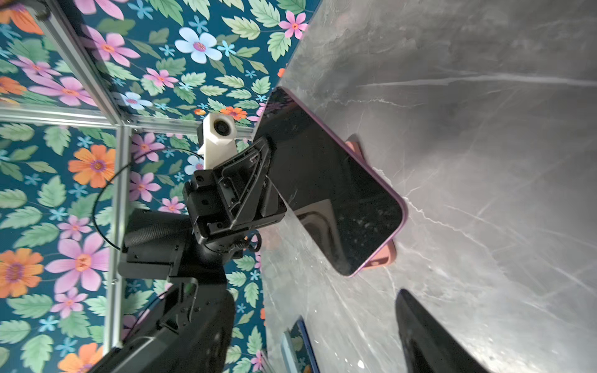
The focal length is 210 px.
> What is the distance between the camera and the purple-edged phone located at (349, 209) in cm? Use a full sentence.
The estimated depth of the purple-edged phone located at (349, 209) from the camera is 14.0 cm.
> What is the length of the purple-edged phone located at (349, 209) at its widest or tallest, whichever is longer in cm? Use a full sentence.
Based on the photo, the length of the purple-edged phone located at (349, 209) is estimated at 14.1 cm.
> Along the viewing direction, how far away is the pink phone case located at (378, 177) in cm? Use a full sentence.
As far as I can tell, the pink phone case located at (378, 177) is 13.0 cm from the camera.
